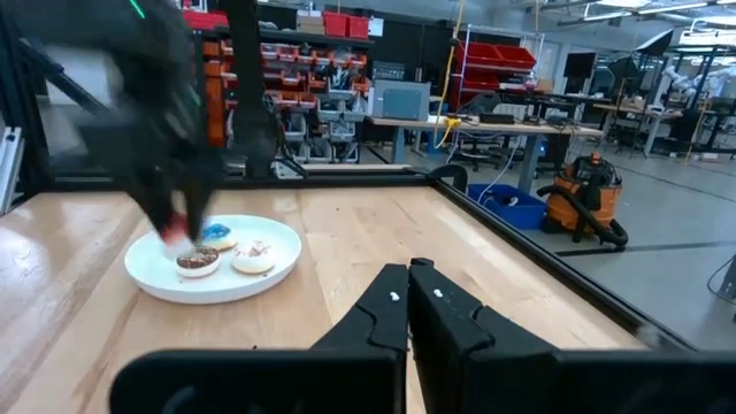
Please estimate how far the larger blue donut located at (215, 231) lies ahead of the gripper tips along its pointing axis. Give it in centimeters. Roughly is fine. 34 cm
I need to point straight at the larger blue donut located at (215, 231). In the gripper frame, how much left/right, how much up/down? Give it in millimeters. 212 mm to the left; 142 mm down
